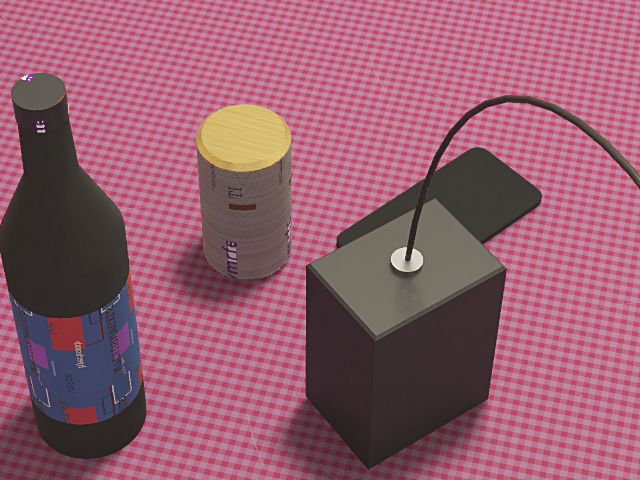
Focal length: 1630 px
Operator: From the camera, how far is the can at (245,191)? Use mm. Leave out the unit.
Robot: 1123
Operator: What's the depth to the bottle at (70,286)? Use mm. Leave out the unit.
Robot: 960
Operator: Depth check: which is nearer the camera, point (403,172) or point (400,427)?
Robot: point (400,427)
Operator: does point (538,242) sit further than 550 millimetres away from the lens
Yes or no?
Robot: yes
Operator: What's the 3D distance the bottle at (70,286) to point (538,242)? Use mm. Leave out the unit.
Robot: 410
Operator: Report the depth value at point (275,237). Use mm. Leave out the unit.
Robot: 1170
Operator: Quick one: depth of point (203,217)? Use mm. Leave out the unit.
Robot: 1172
